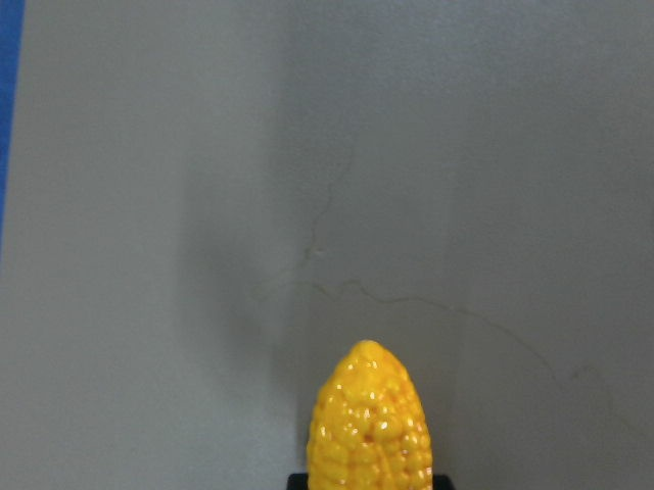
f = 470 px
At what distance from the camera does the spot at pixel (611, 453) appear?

6.6 inches

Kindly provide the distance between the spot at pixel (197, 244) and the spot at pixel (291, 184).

1.6 inches

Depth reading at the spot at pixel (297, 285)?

6.8 inches

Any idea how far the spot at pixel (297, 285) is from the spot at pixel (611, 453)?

5.0 inches

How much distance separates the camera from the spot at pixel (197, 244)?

6.9 inches

